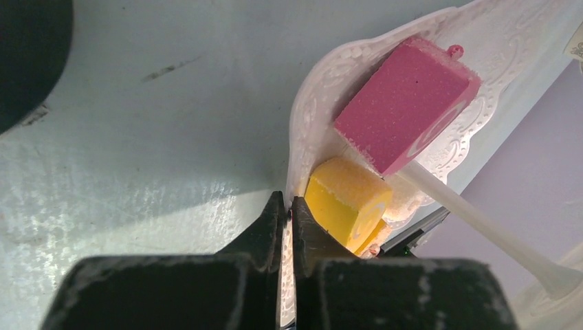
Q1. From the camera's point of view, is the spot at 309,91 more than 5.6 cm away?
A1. Yes

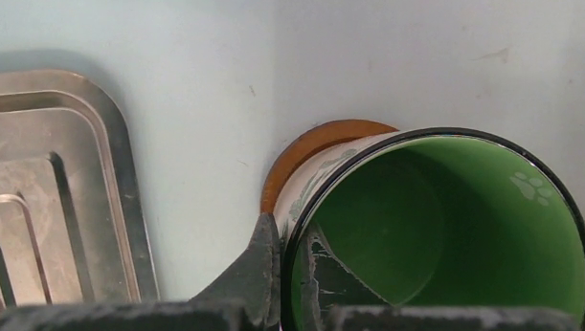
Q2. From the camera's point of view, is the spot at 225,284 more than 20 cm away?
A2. No

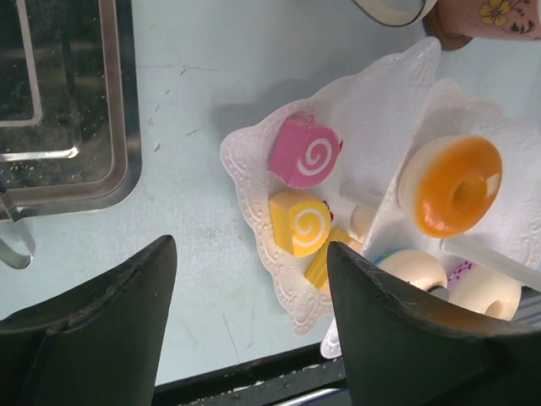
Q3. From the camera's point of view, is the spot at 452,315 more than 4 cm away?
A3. Yes

